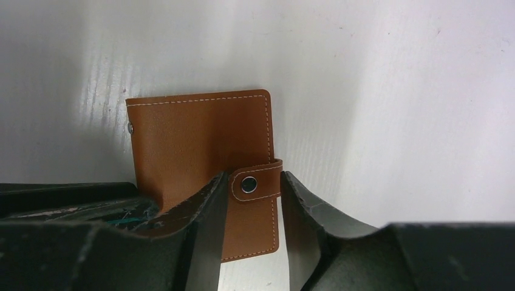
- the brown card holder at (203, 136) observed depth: 0.149 metres
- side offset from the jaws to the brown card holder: Left: 0.028 metres
